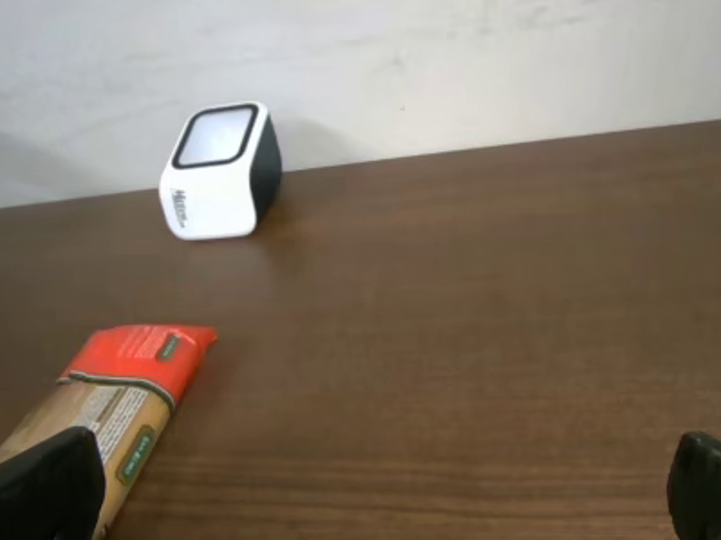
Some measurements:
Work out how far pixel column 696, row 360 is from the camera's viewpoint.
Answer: 31.1 centimetres
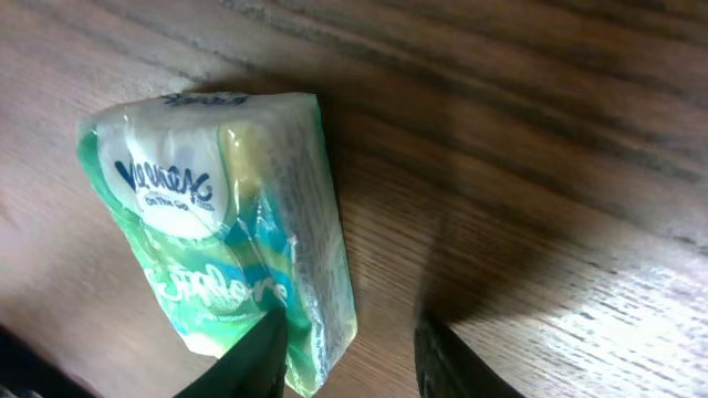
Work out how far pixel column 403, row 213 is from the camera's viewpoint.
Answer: 8.3 centimetres
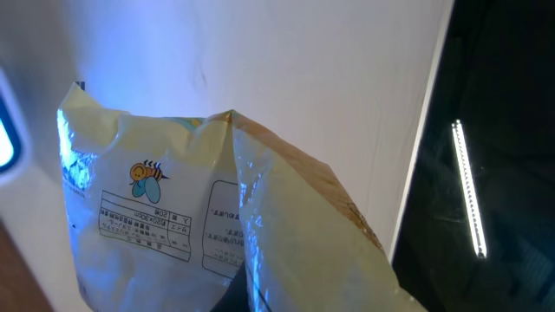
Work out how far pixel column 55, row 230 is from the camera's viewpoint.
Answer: 27.0 centimetres
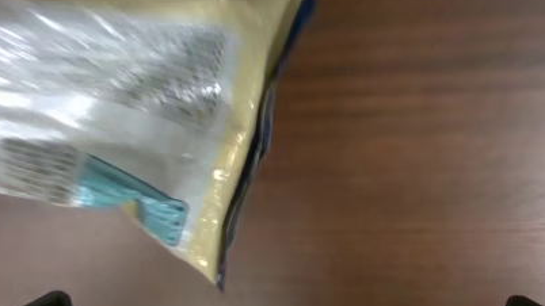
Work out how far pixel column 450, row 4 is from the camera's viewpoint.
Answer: 16.8 centimetres
